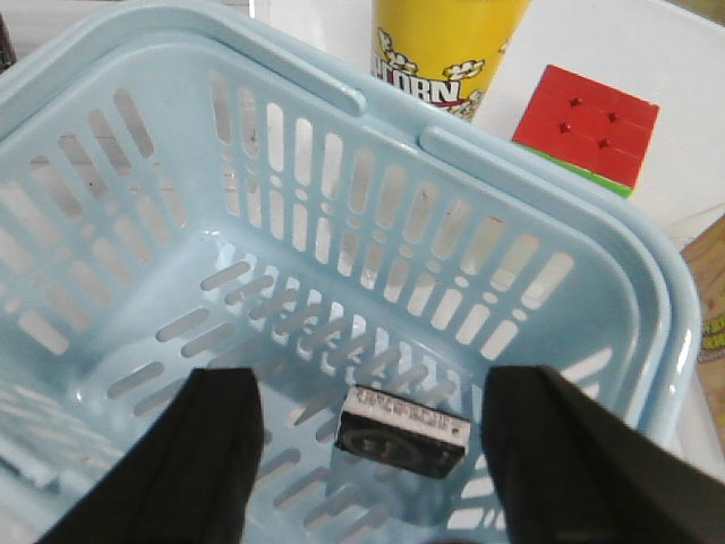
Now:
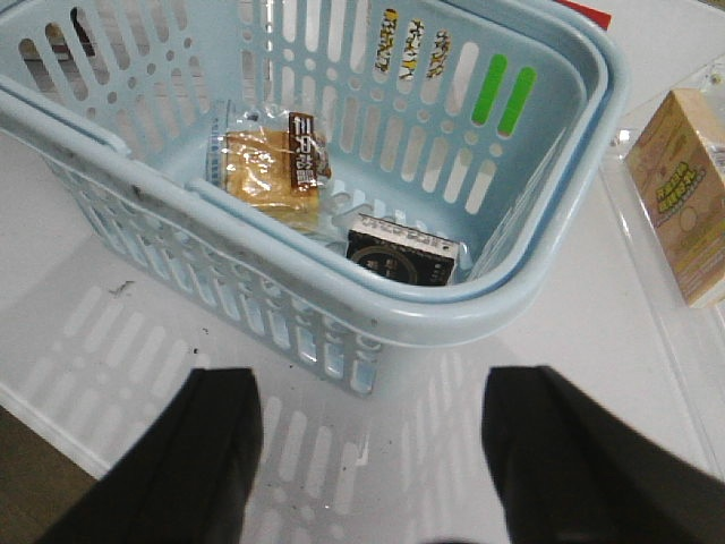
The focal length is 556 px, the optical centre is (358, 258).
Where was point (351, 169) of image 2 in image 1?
[351, 292]
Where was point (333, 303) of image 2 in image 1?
out of view
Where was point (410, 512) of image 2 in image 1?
out of view
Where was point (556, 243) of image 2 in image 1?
out of view
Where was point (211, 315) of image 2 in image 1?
hidden
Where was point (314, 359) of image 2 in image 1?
out of view
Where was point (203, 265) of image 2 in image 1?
hidden
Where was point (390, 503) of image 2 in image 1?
out of view
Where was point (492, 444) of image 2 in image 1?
on the gripper
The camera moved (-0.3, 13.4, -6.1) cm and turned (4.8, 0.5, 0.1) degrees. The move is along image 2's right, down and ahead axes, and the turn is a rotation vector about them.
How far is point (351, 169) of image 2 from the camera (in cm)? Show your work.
Match in image 1: (351, 292)
Lens distortion: small
Corrected for the turn = (351, 292) rotated by (-4.8, -0.5, -0.1) degrees = (346, 339)
Parallax in y = 339 - 169 = 170 px
Pixels from centre = 339 - 258 = 81 px
Depth = (focal length * move down - pixels from centre * move ahead) / parallax = (556 * 13.4 - 81 * (-6.1)) / 170 = (7450.4 - (-494.1)) / 170 = 7944.5 / 170 = 46.7 cm
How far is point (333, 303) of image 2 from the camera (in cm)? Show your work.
Match in image 1: out of view, so can't triangulate
Depth: about 20.7 cm
